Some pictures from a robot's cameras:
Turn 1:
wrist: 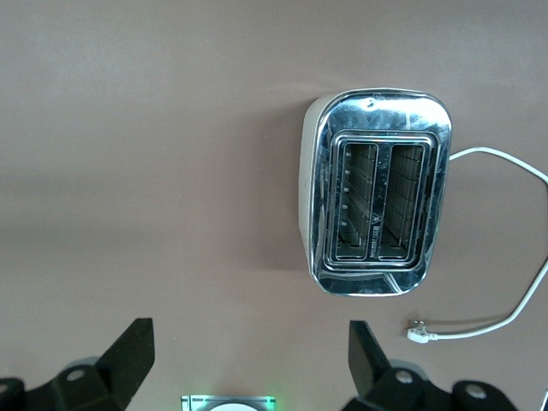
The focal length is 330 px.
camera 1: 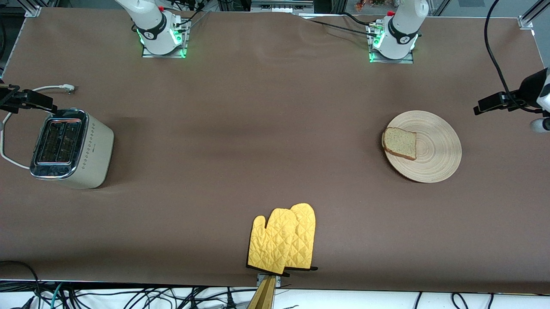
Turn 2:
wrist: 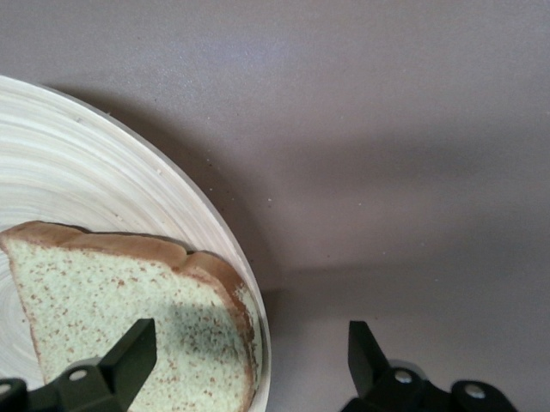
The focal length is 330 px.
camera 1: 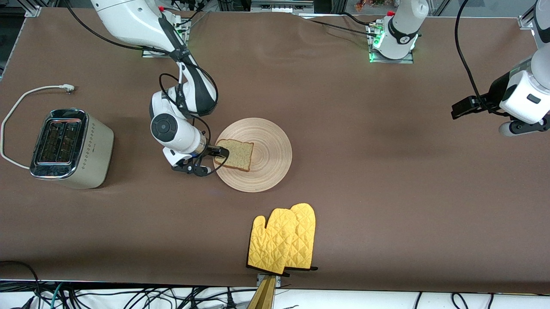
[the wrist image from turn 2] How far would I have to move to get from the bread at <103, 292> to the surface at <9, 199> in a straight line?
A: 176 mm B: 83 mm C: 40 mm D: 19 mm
B

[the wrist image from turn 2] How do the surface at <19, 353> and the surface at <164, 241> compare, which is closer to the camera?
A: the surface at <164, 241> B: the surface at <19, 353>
A

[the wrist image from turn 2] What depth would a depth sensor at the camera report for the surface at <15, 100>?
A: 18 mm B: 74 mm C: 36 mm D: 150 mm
D

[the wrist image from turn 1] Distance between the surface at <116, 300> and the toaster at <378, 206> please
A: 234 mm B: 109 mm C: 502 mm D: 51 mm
C

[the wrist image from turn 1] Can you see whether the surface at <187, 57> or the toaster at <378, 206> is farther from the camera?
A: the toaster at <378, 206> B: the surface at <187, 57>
B

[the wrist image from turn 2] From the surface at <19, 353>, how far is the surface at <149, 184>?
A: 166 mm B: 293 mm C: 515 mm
A

